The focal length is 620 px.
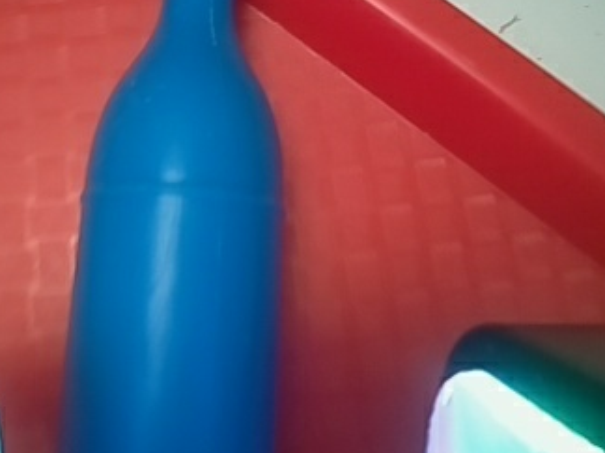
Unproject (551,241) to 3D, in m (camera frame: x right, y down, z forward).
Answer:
(0.049, 0.003, 0.131)

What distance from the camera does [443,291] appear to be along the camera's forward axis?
0.13 meters

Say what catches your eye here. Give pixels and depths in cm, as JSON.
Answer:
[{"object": "blue bottle", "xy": [174, 302], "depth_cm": 8.8}]

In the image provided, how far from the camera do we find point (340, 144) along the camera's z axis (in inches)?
4.98

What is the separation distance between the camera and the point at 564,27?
14.4 cm

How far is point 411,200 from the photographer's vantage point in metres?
0.13

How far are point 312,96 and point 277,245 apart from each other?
0.04 m

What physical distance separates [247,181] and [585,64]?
0.295 feet

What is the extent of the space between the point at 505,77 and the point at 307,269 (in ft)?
0.17

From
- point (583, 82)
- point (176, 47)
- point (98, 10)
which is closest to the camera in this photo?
point (176, 47)

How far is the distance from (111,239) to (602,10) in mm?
123

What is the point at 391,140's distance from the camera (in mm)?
128

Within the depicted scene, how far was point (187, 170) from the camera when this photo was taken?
91 mm

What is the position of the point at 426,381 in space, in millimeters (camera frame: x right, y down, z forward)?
(23, 29, 123)

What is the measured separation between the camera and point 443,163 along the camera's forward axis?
13.0 centimetres

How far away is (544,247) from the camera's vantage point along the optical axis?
13.1cm

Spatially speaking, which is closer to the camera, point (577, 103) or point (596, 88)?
point (577, 103)

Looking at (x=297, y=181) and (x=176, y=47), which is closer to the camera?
(x=176, y=47)
